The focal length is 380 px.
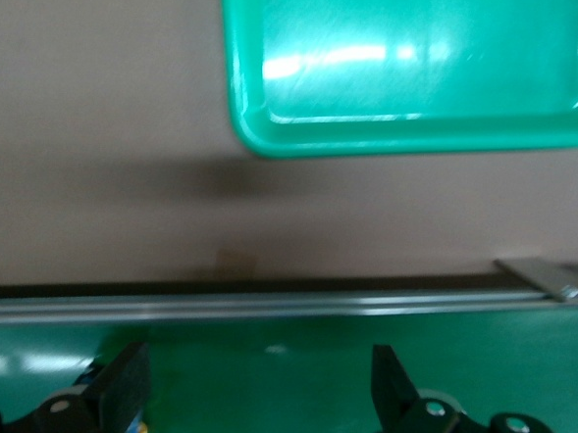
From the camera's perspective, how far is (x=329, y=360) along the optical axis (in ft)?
0.707

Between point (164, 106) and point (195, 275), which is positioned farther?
point (195, 275)

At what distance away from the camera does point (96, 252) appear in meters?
0.274

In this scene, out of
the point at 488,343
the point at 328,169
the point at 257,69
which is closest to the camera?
the point at 488,343

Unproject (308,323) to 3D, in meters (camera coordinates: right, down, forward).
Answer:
(0.011, 0.059, 0.210)

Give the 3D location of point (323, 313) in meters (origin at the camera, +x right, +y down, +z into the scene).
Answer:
(0.019, 0.054, 0.210)

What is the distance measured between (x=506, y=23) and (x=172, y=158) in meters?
0.233

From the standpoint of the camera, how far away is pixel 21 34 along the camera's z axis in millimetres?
239

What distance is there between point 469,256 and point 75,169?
0.286 metres

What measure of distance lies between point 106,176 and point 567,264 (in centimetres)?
33.7

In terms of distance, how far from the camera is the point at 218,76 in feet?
0.803

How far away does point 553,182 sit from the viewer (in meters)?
0.262

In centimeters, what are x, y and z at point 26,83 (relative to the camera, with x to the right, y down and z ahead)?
(-17.1, -8.7, 24.6)

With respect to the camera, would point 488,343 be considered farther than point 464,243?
No

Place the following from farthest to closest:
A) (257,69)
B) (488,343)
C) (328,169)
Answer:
(328,169) → (257,69) → (488,343)

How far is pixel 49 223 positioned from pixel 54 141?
5.9 cm

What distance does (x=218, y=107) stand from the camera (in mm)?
250

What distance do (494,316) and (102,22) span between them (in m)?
0.294

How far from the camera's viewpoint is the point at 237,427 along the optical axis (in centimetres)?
22.6

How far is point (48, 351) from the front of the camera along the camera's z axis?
0.214 metres

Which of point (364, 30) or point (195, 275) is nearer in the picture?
point (364, 30)

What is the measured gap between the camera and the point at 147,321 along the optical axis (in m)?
0.210

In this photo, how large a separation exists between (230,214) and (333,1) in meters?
0.153
